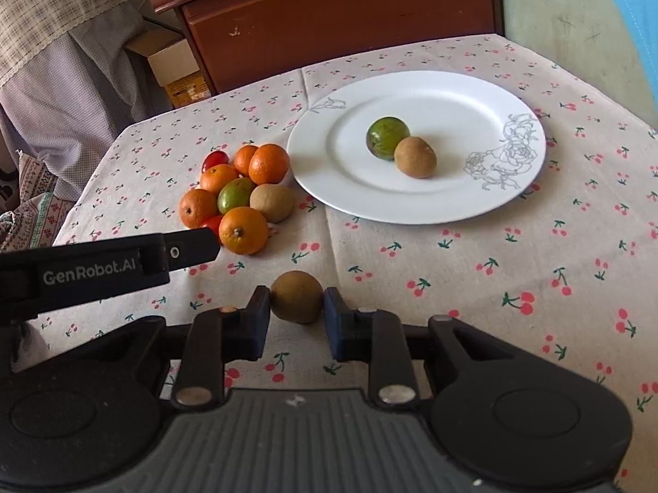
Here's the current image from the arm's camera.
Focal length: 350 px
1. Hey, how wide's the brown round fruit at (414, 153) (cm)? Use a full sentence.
For the brown round fruit at (414, 153), the width is 3.0 cm.
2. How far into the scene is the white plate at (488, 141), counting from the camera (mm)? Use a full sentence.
The white plate at (488, 141) lies at roughly 226 mm from the camera.
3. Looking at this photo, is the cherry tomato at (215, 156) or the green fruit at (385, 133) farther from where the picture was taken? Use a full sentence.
Between the cherry tomato at (215, 156) and the green fruit at (385, 133), the more distant from the lens is the cherry tomato.
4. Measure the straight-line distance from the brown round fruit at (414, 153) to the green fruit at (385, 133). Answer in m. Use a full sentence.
Taking depth into account, the brown round fruit at (414, 153) and the green fruit at (385, 133) are 0.029 m apart.
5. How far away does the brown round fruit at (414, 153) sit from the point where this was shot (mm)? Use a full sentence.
Measured from the camera, the brown round fruit at (414, 153) is 208 mm away.
